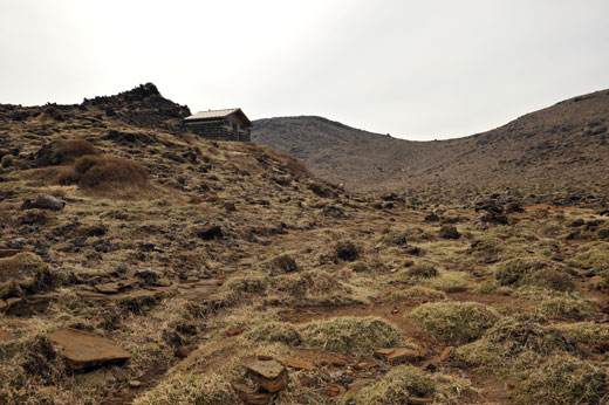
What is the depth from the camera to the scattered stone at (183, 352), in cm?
602.3
